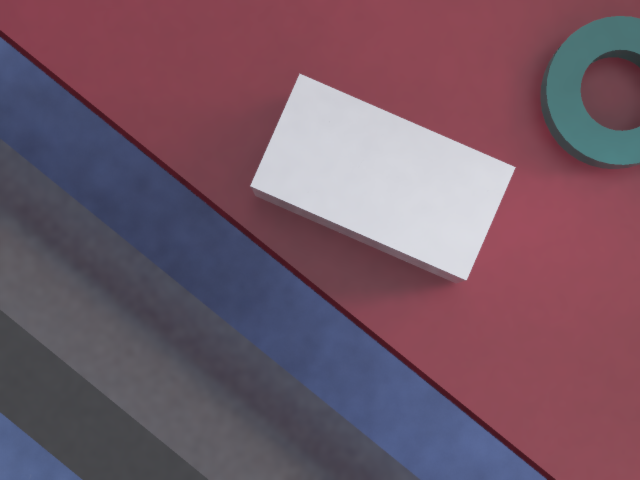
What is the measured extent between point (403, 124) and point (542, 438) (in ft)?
0.47

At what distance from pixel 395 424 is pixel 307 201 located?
2.513ft

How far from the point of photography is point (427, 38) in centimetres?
69.1

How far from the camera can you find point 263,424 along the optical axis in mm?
717

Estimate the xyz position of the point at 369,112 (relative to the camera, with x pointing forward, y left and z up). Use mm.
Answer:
(639, -19, 48)

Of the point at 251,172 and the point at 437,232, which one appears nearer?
the point at 437,232

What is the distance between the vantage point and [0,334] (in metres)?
0.43

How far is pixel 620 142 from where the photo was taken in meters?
0.67

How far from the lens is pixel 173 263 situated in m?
1.39

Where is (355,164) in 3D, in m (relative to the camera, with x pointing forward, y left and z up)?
(0.638, -0.013, 0.028)

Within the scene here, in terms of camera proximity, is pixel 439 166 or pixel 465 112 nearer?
pixel 439 166

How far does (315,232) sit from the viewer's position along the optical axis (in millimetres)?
687

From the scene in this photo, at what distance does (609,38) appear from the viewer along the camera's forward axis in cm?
67.1

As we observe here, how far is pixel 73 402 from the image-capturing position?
431mm

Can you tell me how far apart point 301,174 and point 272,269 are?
75.4cm

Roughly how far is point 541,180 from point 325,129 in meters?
0.10

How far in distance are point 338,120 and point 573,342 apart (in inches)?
5.34

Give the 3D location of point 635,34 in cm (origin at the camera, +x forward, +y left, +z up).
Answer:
(67.1, -12.4, 8.1)

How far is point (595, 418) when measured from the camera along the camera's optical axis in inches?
26.89
